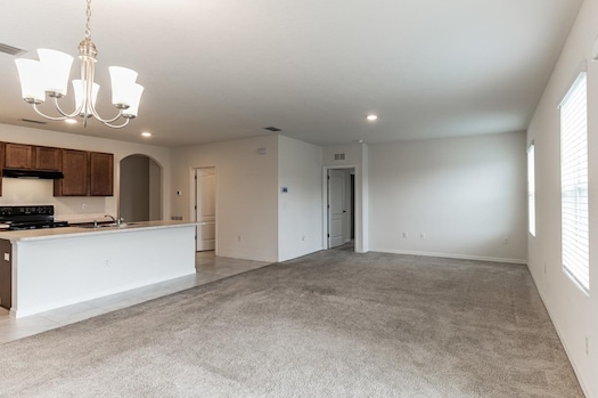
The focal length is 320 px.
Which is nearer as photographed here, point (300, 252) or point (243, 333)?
point (243, 333)

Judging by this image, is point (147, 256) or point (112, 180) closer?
point (147, 256)

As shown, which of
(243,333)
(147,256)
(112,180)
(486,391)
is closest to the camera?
(486,391)

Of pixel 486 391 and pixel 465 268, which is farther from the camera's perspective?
pixel 465 268

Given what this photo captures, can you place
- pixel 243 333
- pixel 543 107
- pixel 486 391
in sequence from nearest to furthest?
pixel 486 391
pixel 243 333
pixel 543 107

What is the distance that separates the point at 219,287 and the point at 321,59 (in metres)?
3.37

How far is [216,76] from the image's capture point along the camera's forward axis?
3.50 metres

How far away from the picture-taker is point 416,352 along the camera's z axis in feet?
8.60

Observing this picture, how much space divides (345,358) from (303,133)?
466 centimetres

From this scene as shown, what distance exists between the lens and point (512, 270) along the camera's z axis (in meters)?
5.42

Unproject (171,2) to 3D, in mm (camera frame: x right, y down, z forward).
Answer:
(-824, -1280, 2198)

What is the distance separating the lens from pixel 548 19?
2.26 metres

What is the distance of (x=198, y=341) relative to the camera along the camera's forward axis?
2958 millimetres

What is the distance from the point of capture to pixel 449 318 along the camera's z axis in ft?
10.9

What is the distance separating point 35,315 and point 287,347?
2967mm

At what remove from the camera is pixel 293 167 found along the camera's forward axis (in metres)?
7.00

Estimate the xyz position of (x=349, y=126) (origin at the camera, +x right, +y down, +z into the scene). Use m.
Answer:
(0.90, -1.29, 5.69)

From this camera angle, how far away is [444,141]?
22.2ft

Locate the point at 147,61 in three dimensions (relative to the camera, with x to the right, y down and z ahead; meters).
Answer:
(-1.39, -1.28, 3.14)

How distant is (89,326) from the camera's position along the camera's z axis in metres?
3.39

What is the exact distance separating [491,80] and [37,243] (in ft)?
17.7

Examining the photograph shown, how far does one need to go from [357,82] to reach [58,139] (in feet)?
19.1

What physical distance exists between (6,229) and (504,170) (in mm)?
8666
